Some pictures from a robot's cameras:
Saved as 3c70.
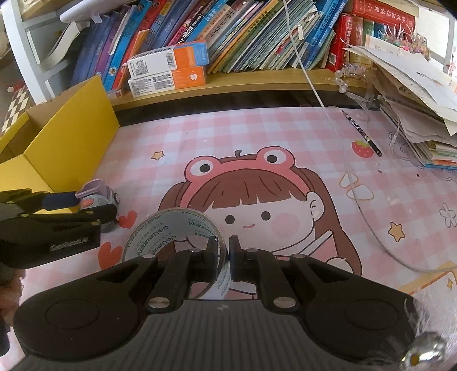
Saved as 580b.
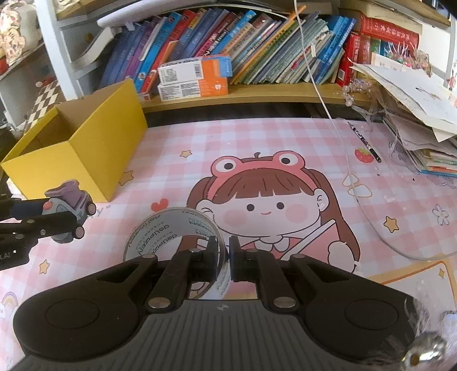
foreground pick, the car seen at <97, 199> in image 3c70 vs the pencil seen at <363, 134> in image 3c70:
The car
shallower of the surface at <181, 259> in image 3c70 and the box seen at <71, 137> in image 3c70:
The surface at <181, 259> in image 3c70
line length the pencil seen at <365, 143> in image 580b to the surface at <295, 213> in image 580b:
22 centimetres
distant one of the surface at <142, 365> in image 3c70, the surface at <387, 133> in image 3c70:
The surface at <387, 133> in image 3c70
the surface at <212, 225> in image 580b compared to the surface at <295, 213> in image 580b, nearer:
The surface at <212, 225> in image 580b
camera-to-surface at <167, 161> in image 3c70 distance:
29 centimetres
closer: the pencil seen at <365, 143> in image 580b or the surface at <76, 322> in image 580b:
The surface at <76, 322> in image 580b
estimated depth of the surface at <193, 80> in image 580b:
39 centimetres
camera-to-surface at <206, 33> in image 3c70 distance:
32 centimetres
